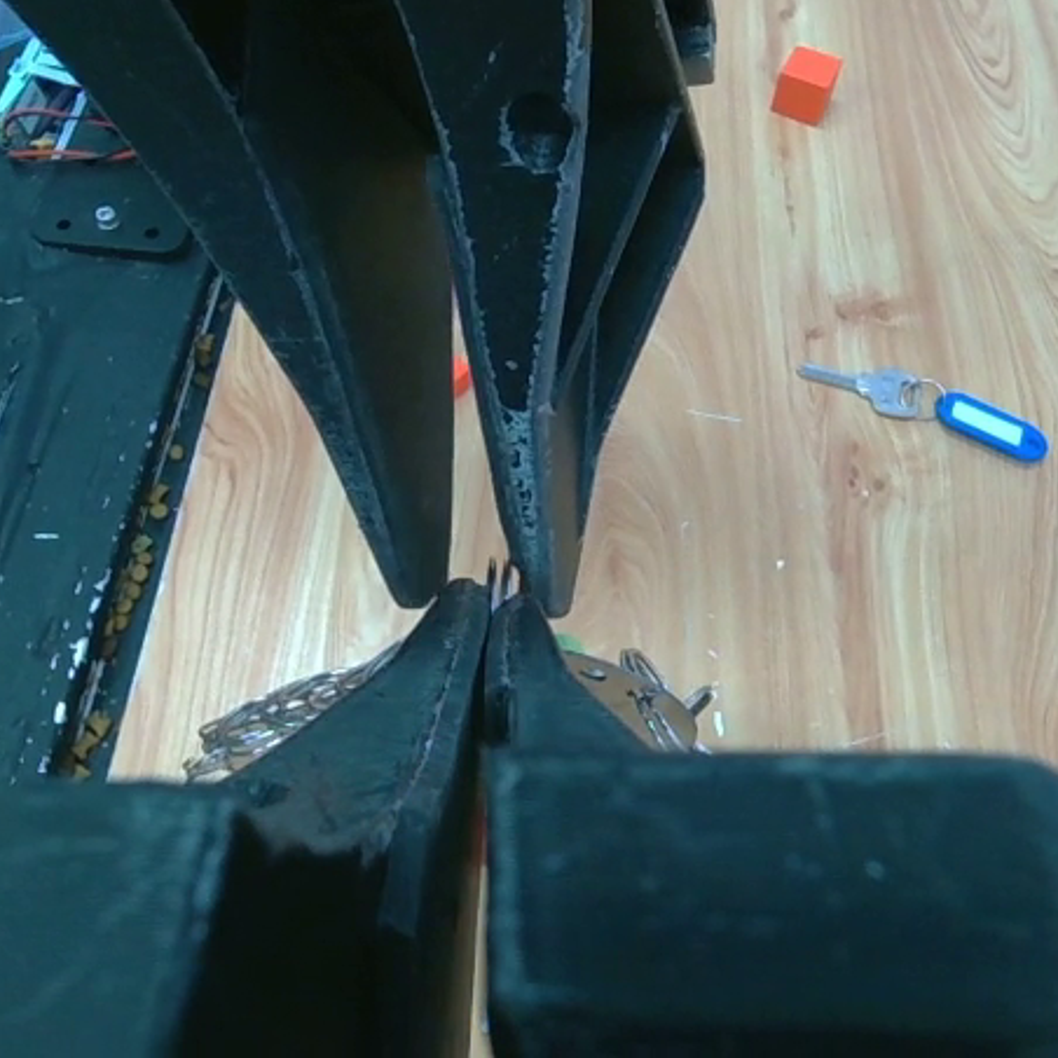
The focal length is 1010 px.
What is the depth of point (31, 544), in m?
0.39
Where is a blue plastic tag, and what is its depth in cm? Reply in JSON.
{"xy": [953, 413], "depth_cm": 42.6}
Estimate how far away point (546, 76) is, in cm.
10.4
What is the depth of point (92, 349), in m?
0.43
